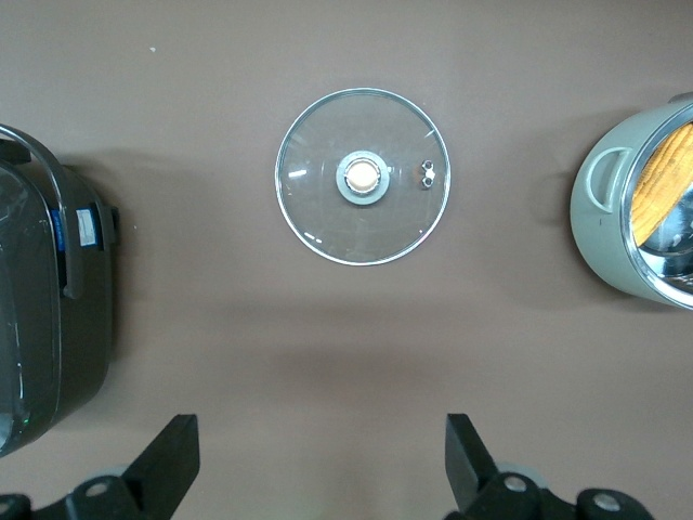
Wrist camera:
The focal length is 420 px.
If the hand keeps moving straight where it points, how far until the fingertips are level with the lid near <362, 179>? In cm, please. 39.8cm
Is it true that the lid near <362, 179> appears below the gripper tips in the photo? No
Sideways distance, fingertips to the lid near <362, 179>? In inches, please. Right by 1.0in
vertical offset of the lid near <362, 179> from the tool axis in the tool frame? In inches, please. Up by 5.5in
